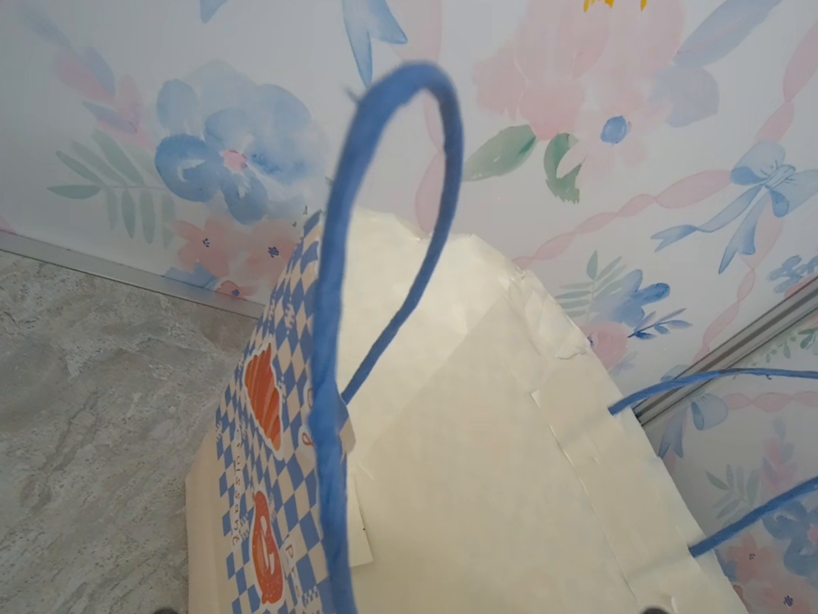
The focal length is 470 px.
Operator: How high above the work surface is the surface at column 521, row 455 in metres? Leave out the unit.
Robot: 0.197
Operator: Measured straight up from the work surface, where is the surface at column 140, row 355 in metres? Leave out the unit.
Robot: 0.000
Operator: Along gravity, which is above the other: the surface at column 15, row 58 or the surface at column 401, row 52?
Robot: surface at column 401, row 52
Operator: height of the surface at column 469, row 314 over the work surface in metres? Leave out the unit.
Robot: 0.225
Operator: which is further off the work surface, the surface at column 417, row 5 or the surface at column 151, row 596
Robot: surface at column 417, row 5
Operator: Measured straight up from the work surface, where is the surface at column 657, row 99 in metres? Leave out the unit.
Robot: 0.360
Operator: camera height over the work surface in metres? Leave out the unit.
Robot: 0.391
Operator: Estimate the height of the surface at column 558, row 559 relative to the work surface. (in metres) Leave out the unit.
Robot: 0.190
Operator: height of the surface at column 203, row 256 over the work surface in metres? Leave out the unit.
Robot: 0.021
